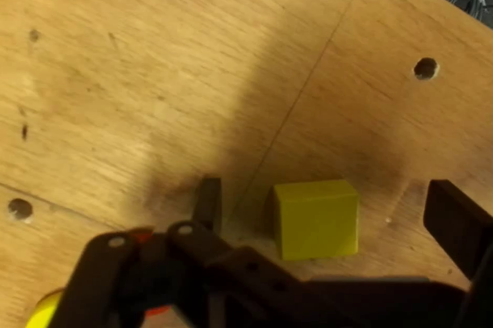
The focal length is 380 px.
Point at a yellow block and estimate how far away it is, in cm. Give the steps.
Location: (317, 226)
Edge pixels: (311, 181), (317, 258)
Apparent span = √((317 - 311)² + (258 - 181)²) = 77 px
Actual span ≈ 3.0 cm
Distance from the camera = focal length × actual span / apparent span = 380 × 3.0 / 77 = 14.8 cm
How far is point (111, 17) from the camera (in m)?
0.13
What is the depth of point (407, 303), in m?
0.09
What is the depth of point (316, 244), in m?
0.15
